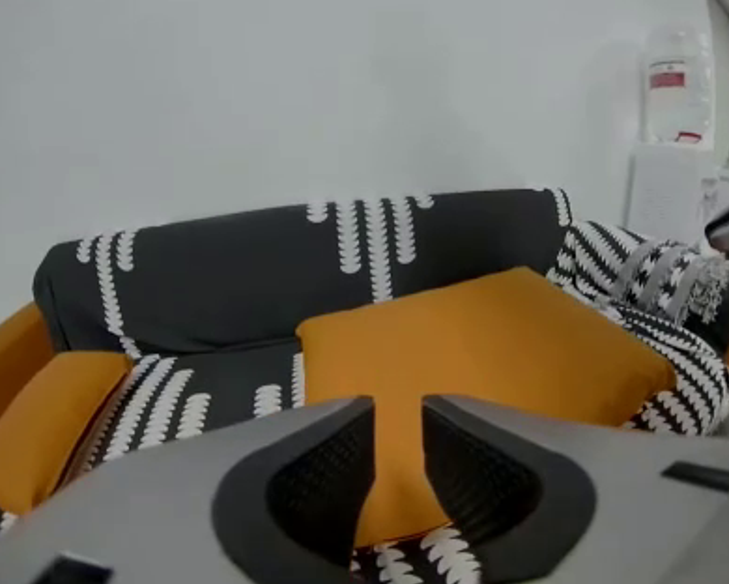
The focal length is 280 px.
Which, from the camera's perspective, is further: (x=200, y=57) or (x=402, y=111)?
(x=402, y=111)

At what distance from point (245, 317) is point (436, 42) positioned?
30.22 inches

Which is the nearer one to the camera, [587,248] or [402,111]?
[402,111]

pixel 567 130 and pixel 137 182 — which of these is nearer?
pixel 137 182

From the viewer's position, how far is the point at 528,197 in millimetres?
684

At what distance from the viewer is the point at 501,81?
557 mm

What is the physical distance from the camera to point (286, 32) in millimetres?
419

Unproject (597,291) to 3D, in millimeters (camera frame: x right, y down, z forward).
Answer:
(621, 13, 621)

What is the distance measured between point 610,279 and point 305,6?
96.3cm

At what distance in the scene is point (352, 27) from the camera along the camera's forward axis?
44.1 centimetres

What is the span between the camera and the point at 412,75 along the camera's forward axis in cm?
51.4

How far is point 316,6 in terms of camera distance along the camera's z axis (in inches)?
15.99

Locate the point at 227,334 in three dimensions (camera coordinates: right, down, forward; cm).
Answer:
(-30.7, 9.8, 60.3)

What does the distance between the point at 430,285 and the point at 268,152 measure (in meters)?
0.47

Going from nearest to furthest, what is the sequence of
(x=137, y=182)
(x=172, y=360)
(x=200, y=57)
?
1. (x=200, y=57)
2. (x=137, y=182)
3. (x=172, y=360)

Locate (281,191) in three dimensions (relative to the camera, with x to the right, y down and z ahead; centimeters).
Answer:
(-17.7, -20.8, 55.7)

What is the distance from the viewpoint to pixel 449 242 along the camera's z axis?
0.65 m

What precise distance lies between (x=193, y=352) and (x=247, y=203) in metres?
0.36

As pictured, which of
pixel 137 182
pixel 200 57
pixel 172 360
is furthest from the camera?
pixel 172 360

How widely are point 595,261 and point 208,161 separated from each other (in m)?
0.96

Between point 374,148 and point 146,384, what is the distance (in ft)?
2.26

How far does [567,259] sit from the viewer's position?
0.70 meters

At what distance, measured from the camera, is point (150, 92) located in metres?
0.40
